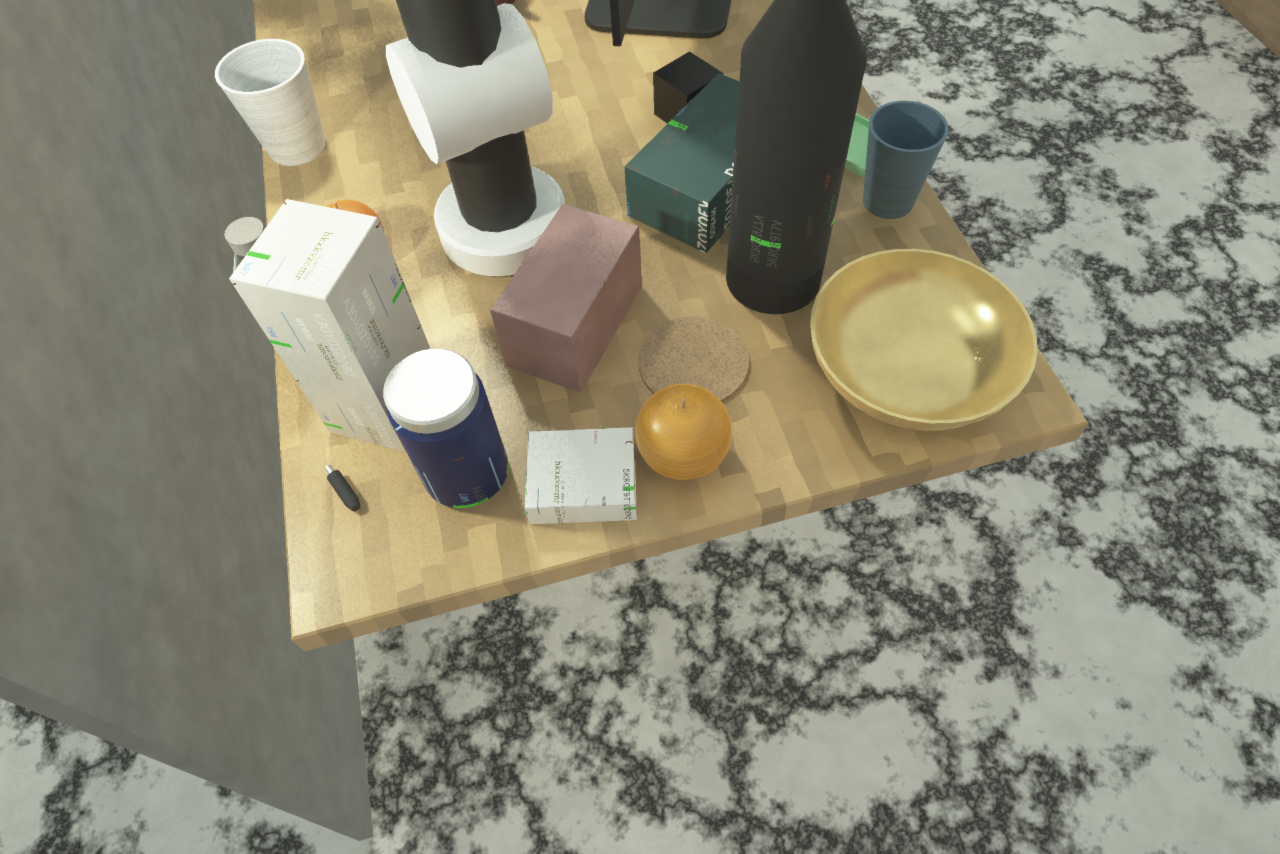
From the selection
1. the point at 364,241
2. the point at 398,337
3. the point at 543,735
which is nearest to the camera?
the point at 364,241

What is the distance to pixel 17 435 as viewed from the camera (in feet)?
2.047

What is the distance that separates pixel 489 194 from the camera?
0.763 metres

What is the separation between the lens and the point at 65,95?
0.839 metres

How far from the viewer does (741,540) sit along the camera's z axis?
1.423m

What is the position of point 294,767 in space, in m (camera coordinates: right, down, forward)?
(-0.394, 0.389, 0.983)

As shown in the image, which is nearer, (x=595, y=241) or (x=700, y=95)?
(x=595, y=241)

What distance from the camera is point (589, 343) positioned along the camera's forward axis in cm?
72.2

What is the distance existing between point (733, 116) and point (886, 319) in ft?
0.822

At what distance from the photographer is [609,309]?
74.0cm

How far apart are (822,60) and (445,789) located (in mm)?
1086

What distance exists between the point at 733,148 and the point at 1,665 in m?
0.694

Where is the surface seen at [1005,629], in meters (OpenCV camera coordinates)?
(0.563, 0.312, 1.327)

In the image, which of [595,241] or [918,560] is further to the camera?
[918,560]

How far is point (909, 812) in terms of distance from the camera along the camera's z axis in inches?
47.06

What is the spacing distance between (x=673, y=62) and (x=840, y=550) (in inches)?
32.50

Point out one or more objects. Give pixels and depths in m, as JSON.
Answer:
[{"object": "plug", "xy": [342, 488], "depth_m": 0.690}]

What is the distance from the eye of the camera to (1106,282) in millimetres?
1685
